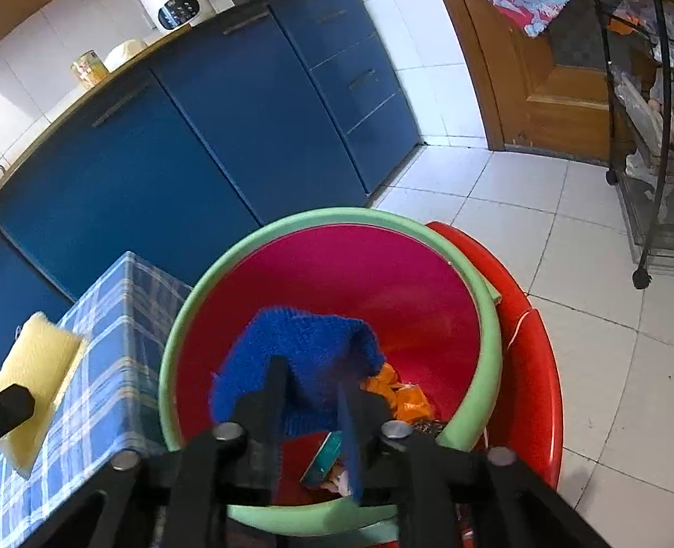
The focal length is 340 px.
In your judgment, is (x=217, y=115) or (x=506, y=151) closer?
(x=217, y=115)

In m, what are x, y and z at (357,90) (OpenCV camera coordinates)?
(0.076, -0.597, 0.996)

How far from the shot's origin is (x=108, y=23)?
2.472 ft

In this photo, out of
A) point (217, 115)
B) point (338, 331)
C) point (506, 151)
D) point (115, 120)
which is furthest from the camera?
point (506, 151)

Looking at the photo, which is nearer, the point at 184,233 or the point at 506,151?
the point at 184,233

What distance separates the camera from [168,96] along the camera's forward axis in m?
0.61

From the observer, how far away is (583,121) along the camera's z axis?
0.78 m

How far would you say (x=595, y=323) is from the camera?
592 millimetres

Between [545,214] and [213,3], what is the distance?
1.38 metres

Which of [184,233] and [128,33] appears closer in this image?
[184,233]

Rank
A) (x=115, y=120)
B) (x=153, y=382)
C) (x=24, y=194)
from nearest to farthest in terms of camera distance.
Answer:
(x=153, y=382) < (x=24, y=194) < (x=115, y=120)

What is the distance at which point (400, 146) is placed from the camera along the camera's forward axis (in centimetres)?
121.6

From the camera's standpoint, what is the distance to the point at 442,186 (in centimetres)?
110.4

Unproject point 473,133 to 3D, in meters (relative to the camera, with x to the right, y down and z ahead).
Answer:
(0.521, -0.525, 1.134)

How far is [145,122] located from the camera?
59.7 cm

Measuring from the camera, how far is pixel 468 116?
3.562ft

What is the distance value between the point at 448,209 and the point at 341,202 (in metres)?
0.34

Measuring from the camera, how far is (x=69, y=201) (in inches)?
20.67

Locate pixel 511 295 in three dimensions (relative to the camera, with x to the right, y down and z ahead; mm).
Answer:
(119, 14, 211)

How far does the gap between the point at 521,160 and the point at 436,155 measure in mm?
341

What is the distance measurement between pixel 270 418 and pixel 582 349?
0.74 meters

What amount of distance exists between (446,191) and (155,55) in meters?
0.94

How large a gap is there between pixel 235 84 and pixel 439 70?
28.16 inches
